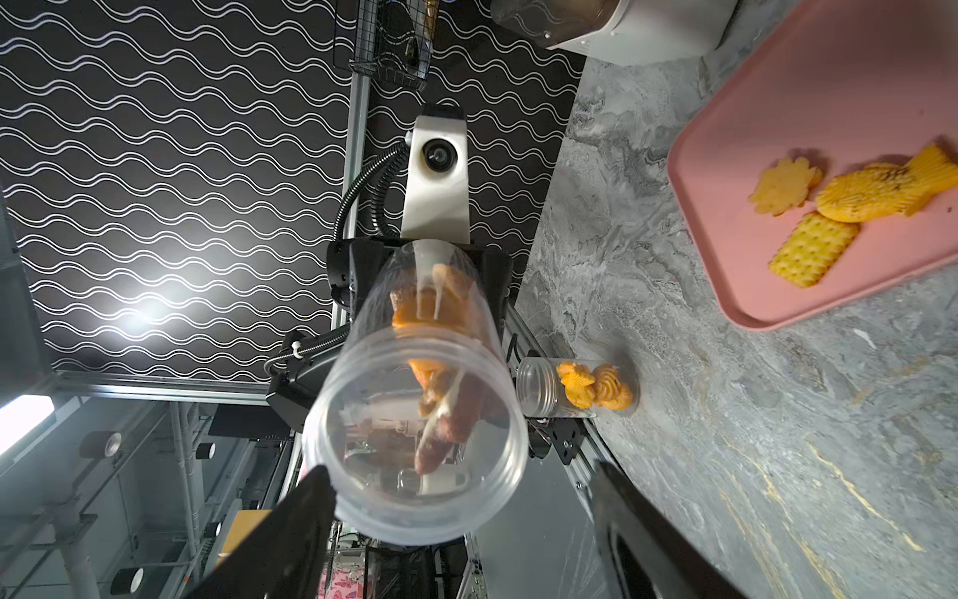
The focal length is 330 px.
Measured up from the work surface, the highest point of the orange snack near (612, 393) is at 0.040 metres.
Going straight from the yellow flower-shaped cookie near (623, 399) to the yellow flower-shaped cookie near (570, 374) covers 0.066 metres.
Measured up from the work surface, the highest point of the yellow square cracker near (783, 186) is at 0.019 metres.
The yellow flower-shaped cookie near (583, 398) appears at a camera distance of 0.405 metres.
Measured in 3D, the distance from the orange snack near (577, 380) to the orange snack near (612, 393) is 0.043 metres.
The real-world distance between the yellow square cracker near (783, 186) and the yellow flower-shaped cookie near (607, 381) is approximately 0.238 metres.
